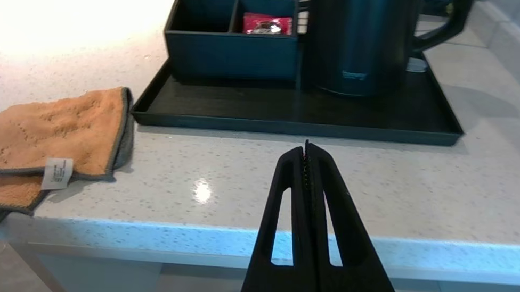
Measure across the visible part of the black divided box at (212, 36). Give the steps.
Physical span ≈ 16.0 cm
Opposite edges: (165, 35), (297, 38)
Apparent span = sqrt((297 - 165)^2 + (38 - 35)^2) = 132 px
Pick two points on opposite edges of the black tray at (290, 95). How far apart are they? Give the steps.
Physical span ≈ 35.3 cm
Opposite edges: (148, 86), (449, 107)
Apparent span = sqrt((449 - 148)^2 + (107 - 86)^2) = 302 px
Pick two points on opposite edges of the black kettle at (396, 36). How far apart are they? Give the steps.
Physical span ≈ 17.5 cm
Opposite edges: (306, 36), (452, 36)
Apparent span = 452 - 306 = 146 px
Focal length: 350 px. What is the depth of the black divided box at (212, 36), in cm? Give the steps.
Depth = focal length * physical span / apparent span = 350 * 16.0 / 132 = 42.4 cm
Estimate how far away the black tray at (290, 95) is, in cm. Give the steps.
Depth = focal length * physical span / apparent span = 350 * 35.3 / 302 = 40.9 cm
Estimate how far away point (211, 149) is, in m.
0.35
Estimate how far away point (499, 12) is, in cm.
55.0
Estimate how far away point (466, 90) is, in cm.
44.5
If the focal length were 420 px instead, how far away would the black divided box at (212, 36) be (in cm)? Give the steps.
Depth = focal length * physical span / apparent span = 420 * 16.0 / 132 = 50.9 cm
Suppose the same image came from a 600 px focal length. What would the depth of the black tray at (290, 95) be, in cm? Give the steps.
Depth = focal length * physical span / apparent span = 600 * 35.3 / 302 = 70.1 cm
